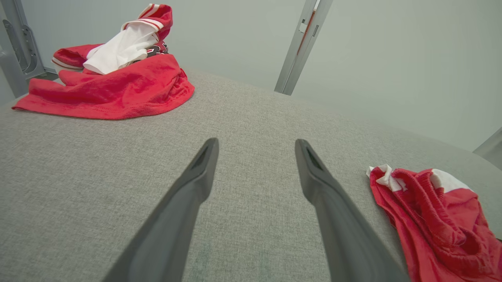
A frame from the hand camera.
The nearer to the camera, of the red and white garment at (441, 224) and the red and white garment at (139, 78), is the red and white garment at (441, 224).
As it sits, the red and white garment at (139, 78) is 77 mm tall.
